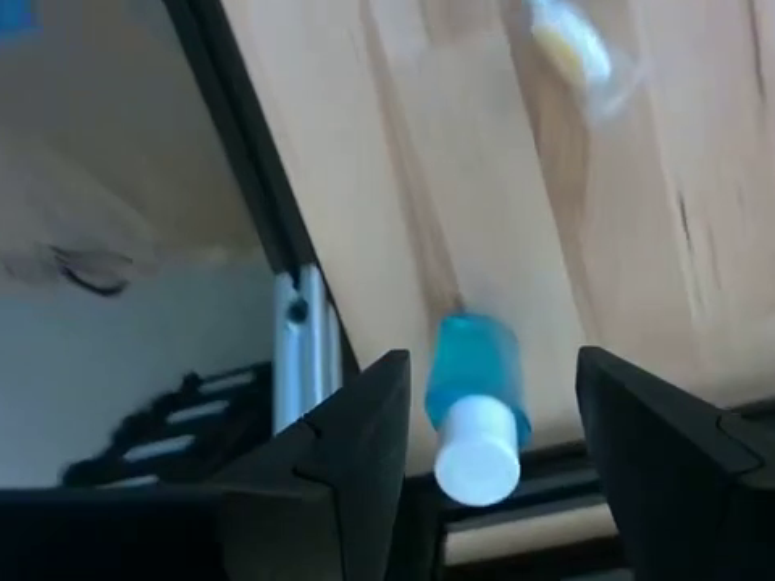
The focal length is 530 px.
Can you tell whether the blue bottle seen at column 473, row 397 is broader than 19 millimeters?
1) No
2) Yes
2) Yes

Could you tell me how long the white cap is in the real world?
1) 32 millimeters
2) 17 millimeters
3) 5 millimeters
4) 9 millimeters
1) 32 millimeters

To pick up the white cap, how wide is it across?
1) 6 millimeters
2) 22 millimeters
3) 11 millimeters
4) 45 millimeters
2) 22 millimeters

How far off is the white cap from whoever took this picture?
1) 224 millimeters
2) 104 millimeters
3) 152 millimeters
4) 71 millimeters
3) 152 millimeters

What's the 3D distance the blue bottle seen at column 473, row 397 to the white cap seen at column 477, row 459?
1) 11 millimeters
2) 22 millimeters
3) 6 millimeters
4) 3 millimeters
2) 22 millimeters

